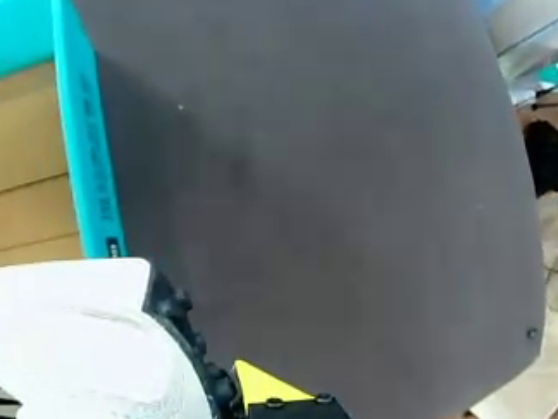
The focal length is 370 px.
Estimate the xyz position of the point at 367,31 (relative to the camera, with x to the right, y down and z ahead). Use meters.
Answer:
(0.134, -0.244, 0.458)

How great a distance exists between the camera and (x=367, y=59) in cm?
45.2

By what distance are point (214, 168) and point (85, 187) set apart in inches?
6.88

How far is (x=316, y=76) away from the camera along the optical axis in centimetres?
42.8

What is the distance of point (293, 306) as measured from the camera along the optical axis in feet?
1.301

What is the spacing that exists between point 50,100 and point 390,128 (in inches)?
16.18

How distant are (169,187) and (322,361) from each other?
26.5 centimetres

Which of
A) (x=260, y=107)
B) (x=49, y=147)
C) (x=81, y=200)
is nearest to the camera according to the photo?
(x=81, y=200)

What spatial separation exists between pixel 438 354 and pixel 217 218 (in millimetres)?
356

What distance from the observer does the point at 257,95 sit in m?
0.405

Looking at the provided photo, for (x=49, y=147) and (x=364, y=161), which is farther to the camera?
(x=364, y=161)

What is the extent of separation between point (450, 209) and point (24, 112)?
1.800ft

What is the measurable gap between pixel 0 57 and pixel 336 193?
41.4 centimetres

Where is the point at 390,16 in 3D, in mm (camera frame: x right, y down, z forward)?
(178, -283, 474)

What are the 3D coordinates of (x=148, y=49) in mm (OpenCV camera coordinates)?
(-143, -189, 376)

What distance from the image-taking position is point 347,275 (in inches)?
16.41

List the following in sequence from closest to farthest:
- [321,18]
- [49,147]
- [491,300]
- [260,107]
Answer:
[49,147]
[260,107]
[321,18]
[491,300]

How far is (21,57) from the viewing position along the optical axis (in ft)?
1.002

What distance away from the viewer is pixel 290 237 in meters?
0.401

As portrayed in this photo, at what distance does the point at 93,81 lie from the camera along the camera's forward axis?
33.1 cm

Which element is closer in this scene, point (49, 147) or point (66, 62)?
point (66, 62)

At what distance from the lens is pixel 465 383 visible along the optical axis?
1.521ft
